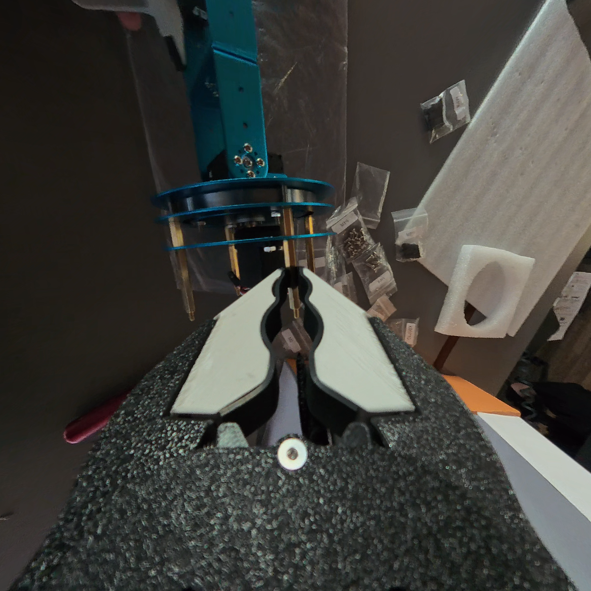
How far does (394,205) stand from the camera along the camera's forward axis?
0.907ft

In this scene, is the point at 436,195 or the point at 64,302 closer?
the point at 64,302

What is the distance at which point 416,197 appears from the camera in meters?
0.282

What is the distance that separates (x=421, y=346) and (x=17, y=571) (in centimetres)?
51.4

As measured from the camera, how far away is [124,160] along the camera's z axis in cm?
19.6

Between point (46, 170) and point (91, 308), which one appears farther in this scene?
point (91, 308)

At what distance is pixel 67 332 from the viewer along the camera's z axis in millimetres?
213

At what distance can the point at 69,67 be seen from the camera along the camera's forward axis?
0.174m

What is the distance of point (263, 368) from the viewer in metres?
0.075

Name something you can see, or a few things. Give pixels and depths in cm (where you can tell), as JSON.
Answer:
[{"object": "blue arm link", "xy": [236, 105], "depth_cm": 13.8}, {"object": "red screwdriver", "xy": [89, 428], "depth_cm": 22.1}, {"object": "stacked base discs", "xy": [243, 195], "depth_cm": 12.0}, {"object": "brass standoff", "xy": [293, 297]}, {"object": "dark table", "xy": [64, 191], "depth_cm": 19.0}, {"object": "foam sheet", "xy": [511, 160], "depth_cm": 30.3}]

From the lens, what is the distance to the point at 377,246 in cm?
27.9

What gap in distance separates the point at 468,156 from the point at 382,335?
0.311m

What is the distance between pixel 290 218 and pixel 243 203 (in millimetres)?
26

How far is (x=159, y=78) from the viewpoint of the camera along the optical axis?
0.190 m

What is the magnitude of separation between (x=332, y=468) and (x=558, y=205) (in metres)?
0.492

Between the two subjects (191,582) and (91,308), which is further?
(91,308)

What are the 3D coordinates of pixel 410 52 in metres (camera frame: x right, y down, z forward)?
(0.111, -0.235, 0.240)

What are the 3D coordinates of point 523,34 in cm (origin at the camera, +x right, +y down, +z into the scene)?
(24.8, -28.4, 27.0)
